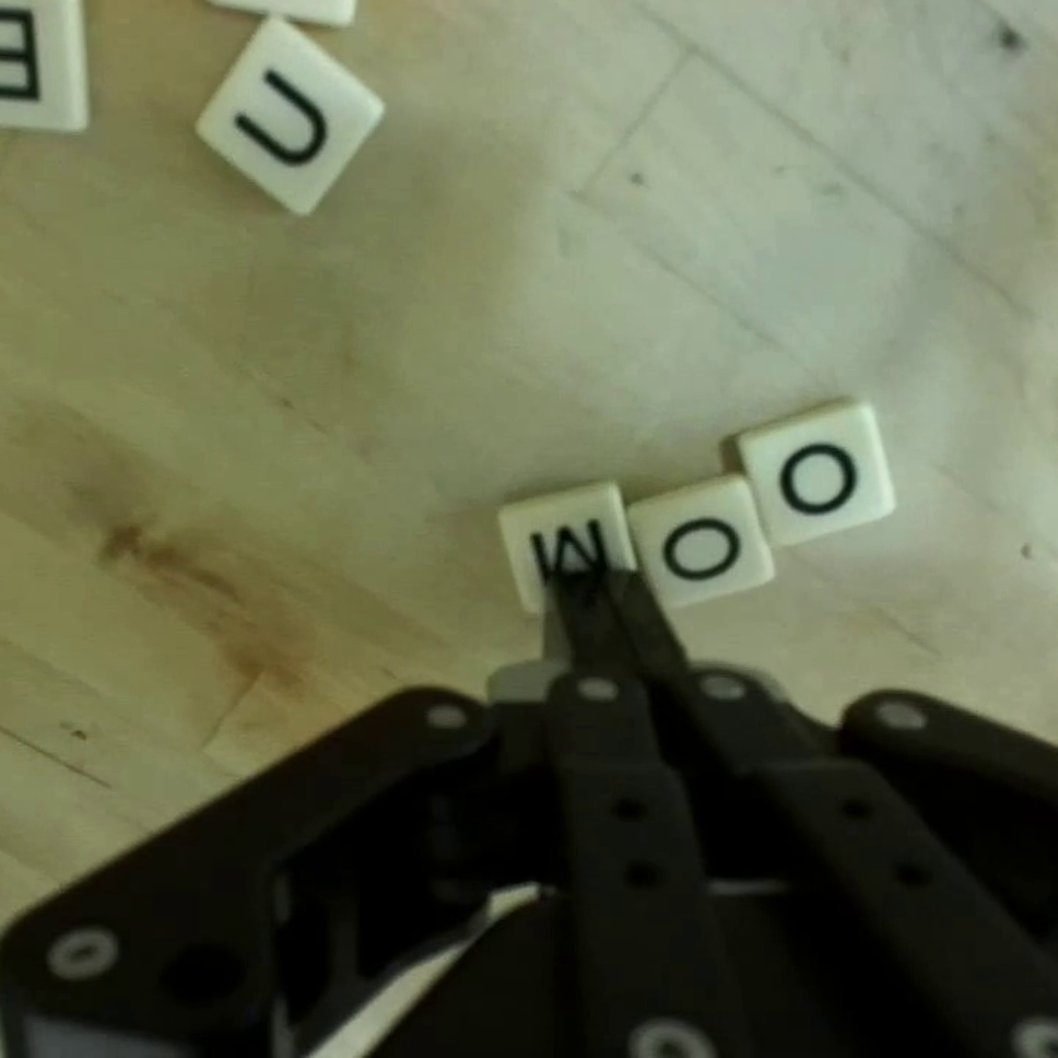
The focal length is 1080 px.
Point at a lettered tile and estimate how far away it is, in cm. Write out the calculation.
Position in the image: (293, 115)
Edges: (230, 70), (349, 162)
Size in the image = sqrt((349 - 230)**2 + (162 - 70)**2) = 150 px
Real size ~ 1.9 cm
Distance from the camera = focal length * real size / size in the image = 1080 * 1.9 / 150 = 13.7 cm
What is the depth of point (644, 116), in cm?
14.2
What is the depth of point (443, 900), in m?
0.123
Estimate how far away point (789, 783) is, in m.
0.101
